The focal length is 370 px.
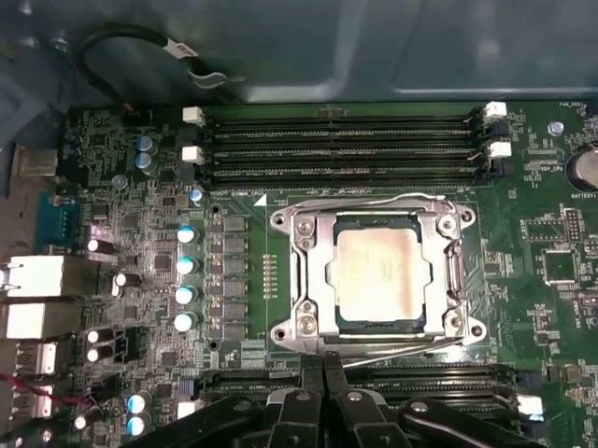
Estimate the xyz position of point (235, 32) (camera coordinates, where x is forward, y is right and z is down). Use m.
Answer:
(0.148, -0.025, -0.079)

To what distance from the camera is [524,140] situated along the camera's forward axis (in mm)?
193

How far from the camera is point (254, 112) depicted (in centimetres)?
19.5

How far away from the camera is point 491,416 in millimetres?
166

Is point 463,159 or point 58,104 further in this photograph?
point 463,159

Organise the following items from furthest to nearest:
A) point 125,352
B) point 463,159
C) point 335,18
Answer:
point 463,159 → point 125,352 → point 335,18

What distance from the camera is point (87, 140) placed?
193mm

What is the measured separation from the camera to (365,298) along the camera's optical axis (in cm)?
17.2

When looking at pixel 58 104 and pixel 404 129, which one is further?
pixel 404 129

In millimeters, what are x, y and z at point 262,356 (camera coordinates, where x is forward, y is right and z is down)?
(175, -17, 61)

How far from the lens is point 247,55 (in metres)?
0.16

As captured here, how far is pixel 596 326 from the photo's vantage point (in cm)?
17.8

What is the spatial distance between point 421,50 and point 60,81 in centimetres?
15.2

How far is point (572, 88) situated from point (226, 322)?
0.21m

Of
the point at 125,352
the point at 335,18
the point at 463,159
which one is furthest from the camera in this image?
the point at 463,159

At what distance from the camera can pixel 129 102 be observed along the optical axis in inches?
7.12

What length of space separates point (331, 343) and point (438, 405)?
0.07 metres

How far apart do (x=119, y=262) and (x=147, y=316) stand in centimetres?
3.0

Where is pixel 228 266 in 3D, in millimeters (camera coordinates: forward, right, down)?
(175, -32, 18)

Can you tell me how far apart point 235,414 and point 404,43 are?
0.15 m

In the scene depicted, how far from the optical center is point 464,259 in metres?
0.18

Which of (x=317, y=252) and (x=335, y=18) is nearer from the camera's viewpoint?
(x=335, y=18)

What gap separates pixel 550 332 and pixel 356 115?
0.472 feet
